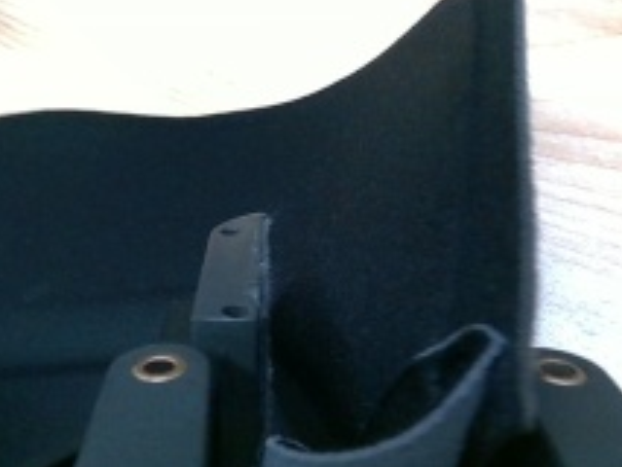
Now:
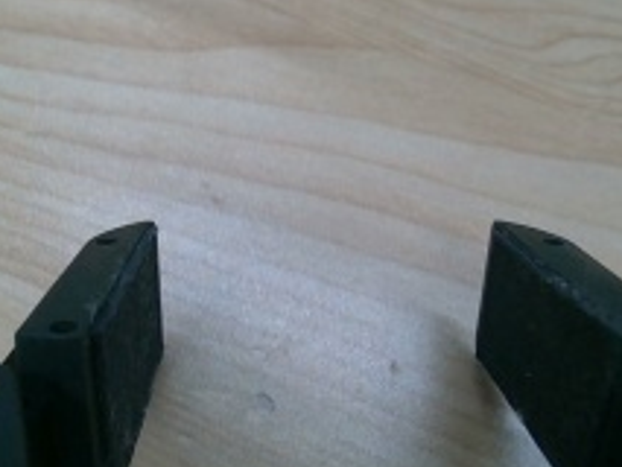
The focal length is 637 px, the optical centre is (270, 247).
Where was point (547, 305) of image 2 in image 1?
on the gripper
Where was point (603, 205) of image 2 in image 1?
out of view
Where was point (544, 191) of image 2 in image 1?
out of view
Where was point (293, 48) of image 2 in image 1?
out of view
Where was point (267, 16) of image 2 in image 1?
out of view
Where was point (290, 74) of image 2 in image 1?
out of view
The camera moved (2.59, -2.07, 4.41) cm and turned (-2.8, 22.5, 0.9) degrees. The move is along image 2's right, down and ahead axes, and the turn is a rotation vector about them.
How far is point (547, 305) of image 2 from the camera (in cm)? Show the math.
Match in image 1: it moves with the camera, so can't triangulate
Estimated depth ≈ 7.9 cm
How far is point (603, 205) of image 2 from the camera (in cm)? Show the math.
Match in image 1: out of view, so can't triangulate
Estimated depth ≈ 12.7 cm
